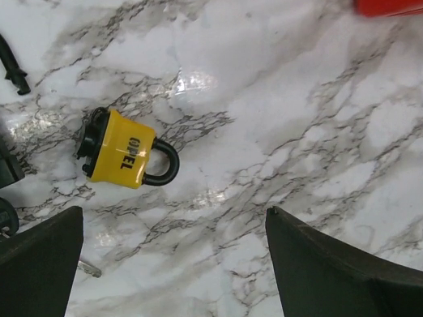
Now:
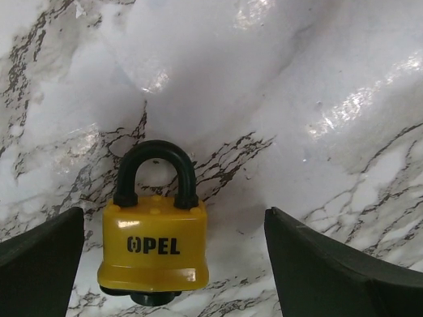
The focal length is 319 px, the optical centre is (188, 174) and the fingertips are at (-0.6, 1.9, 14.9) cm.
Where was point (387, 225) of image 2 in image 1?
[273, 191]
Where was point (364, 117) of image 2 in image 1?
[276, 126]
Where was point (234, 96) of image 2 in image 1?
[224, 88]
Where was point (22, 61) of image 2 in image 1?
[122, 16]
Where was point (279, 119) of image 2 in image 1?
[240, 110]
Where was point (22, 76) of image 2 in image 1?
[117, 23]
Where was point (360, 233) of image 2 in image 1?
[260, 192]
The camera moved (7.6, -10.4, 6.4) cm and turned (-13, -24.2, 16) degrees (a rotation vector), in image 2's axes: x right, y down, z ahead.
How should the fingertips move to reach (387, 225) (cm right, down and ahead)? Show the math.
Same point in image 1: (273, 191)
Lens distortion: small
With the camera's turn undone = (273, 191) rotated by (13, 24.2, -16) degrees = (441, 59)
Disparity in y = 59 - 225 = -166 px
Pixels from centre = 59 - 174 = -115 px
Depth = (focal length * move down - pixels from centre * move ahead) / disparity = (319 * (-10.4) - (-115) * 6.4) / (-166) = (-3317.6 - (-736)) / (-166) = -2581.6 / (-166) = 15.6 cm
Right of the camera = (x - centre x) * depth / focal length = (387 - 188) * 15.6 / 319 = 9.7 cm
Down from the camera = (y - centre y) * depth / focal length = (225 - 174) * 15.6 / 319 = 2.5 cm
Offset = (right, down, depth) - fingertips = (9.7, 2.5, 15.6) - (-0.6, 1.9, 14.9) = (10.3, 0.6, 0.7) cm
Would the fingertips close on that exact spot? no
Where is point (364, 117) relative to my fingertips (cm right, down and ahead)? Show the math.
Same point in image 1: (276, 126)
Lens distortion: small
With the camera's turn undone = (276, 126) rotated by (13, 24.2, -16) degrees = (430, -29)
Disparity in y = -29 - 117 = -146 px
Pixels from centre = -29 - 174 = -203 px
Depth = (focal length * move down - pixels from centre * move ahead) / disparity = (319 * (-10.4) - (-203) * 6.4) / (-146) = (-3317.6 - (-1299.2)) / (-146) = -2018.4 / (-146) = 13.8 cm
Right of the camera = (x - centre x) * depth / focal length = (364 - 188) * 13.8 / 319 = 7.6 cm
Down from the camera = (y - centre y) * depth / focal length = (117 - 174) * 13.8 / 319 = -2.5 cm
Offset = (right, down, depth) - fingertips = (7.6, -2.5, 13.8) - (-0.6, 1.9, 14.9) = (8.2, -4.4, -1.1) cm
Would the fingertips close on that exact spot? no
